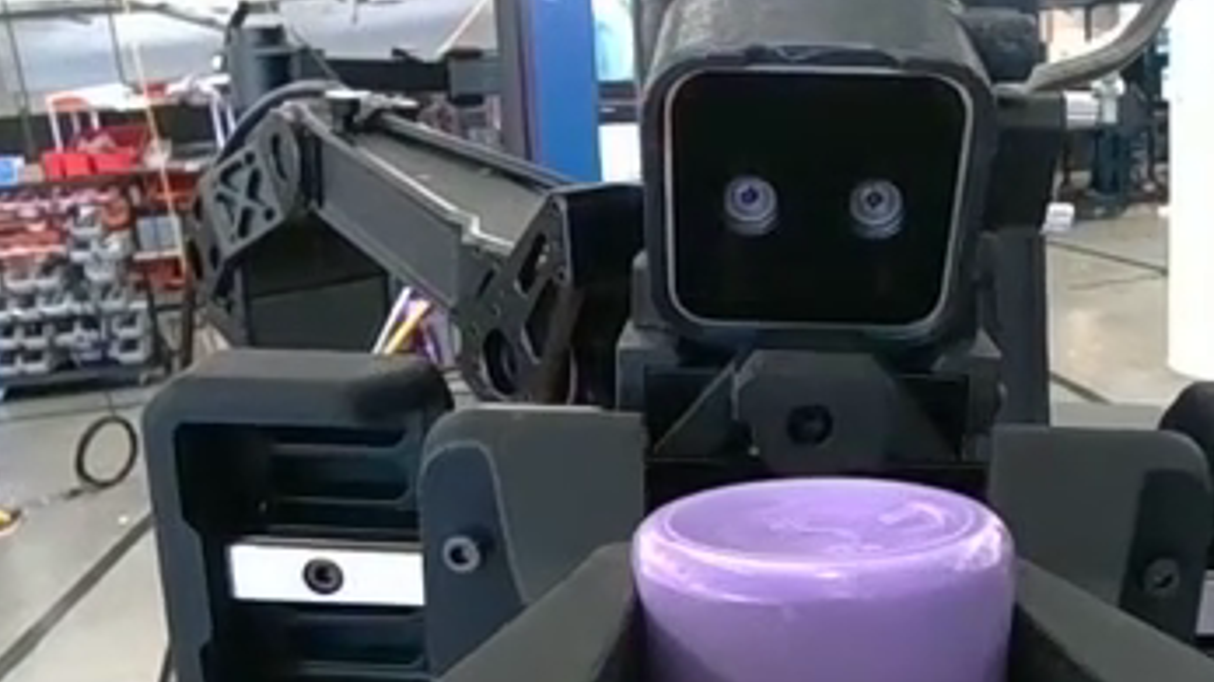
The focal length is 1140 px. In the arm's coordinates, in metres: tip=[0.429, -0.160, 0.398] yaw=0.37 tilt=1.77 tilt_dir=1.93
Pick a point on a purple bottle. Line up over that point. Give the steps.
Purple bottle: at (823, 585)
Where the gripper would land: (818, 599)
Gap right in the image ≈ -0.001 m
Gap up in the image ≈ -0.023 m
Image right, in the arm's axes = (cos(yaw), sin(yaw)) = (cos(0.37), sin(0.37)) = (0.932, 0.362)
Image up, in the arm's axes = (-sin(yaw), cos(yaw)) = (-0.362, 0.932)
Move = gap right × image right + gap up × image up = -0.001 × (0.932, 0.362) + (-0.023) × (-0.362, 0.932) = (0.007, -0.022) m
New position = tip + move = (0.429, -0.160) + (0.007, -0.022) = (0.436, -0.182) m
Distance to move = √(0.007² + (-0.022)²) = 0.023 m
Lined up before the move (within 0.02 m)? 0.023 ≥ 0.02, so no
